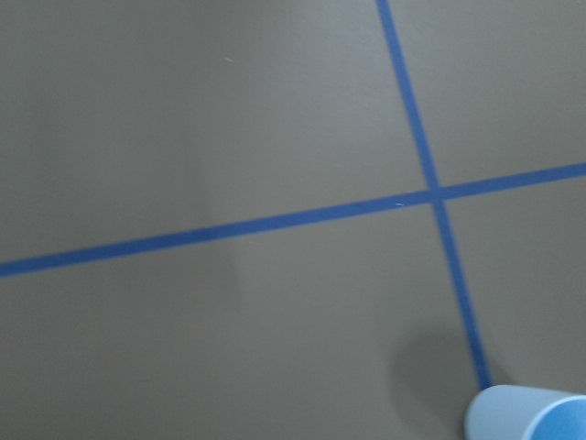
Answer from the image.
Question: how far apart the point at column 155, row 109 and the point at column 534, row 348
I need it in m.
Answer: 0.303m.

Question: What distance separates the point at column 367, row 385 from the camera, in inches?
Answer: 10.7in.

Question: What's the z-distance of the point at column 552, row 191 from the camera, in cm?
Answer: 29.9cm.

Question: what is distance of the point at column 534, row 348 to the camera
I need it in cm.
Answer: 28.3cm.

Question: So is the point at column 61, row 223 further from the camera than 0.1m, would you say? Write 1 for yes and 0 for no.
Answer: 1

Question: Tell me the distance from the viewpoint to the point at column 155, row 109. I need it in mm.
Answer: 293mm.

